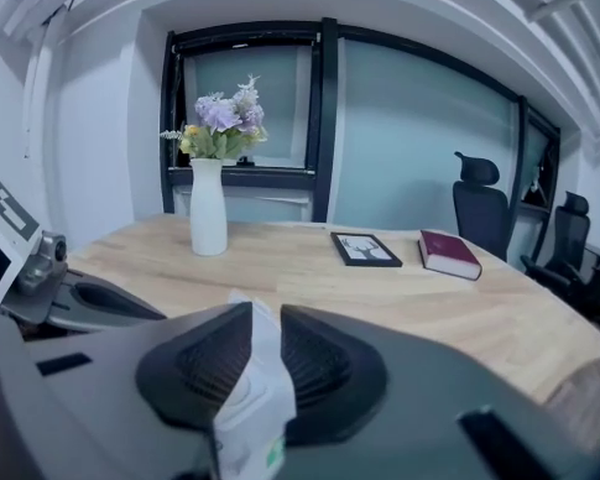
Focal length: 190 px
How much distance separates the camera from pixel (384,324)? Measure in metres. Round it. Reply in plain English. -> In camera coordinates, pixel (384,324) has a depth of 0.29 m.
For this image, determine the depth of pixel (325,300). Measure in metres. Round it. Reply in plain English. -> Pixel (325,300) has a depth from the camera of 0.34 m.
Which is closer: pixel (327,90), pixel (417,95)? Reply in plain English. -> Of pixel (327,90) and pixel (417,95), the camera is closer to pixel (327,90).
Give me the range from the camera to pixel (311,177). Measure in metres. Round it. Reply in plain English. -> The z-distance from the camera to pixel (311,177) is 0.94 m.
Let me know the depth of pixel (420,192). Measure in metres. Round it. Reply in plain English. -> The distance from the camera to pixel (420,192) is 1.09 m.
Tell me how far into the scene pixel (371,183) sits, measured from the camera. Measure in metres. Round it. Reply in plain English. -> The depth of pixel (371,183) is 1.05 m.
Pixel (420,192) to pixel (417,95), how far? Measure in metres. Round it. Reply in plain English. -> The distance of pixel (420,192) from pixel (417,95) is about 0.59 m.
